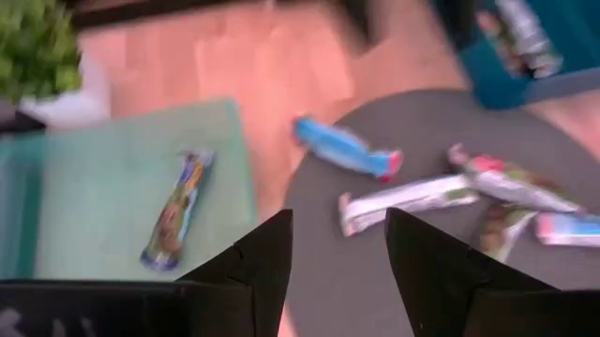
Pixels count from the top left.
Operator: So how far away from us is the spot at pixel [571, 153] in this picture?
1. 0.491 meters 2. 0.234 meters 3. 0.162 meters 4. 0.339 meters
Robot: 4. 0.339 meters
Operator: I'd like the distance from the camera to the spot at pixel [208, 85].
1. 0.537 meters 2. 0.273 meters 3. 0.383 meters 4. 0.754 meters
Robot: 3. 0.383 meters
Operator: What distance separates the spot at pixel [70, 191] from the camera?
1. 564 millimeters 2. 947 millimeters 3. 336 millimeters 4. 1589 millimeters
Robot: 3. 336 millimeters
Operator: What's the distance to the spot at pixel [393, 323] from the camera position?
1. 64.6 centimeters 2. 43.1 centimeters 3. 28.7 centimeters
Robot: 3. 28.7 centimeters
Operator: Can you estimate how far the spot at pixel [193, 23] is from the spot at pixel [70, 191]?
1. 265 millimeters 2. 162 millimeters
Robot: 1. 265 millimeters
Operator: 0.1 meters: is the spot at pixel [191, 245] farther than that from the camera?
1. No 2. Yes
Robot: 2. Yes
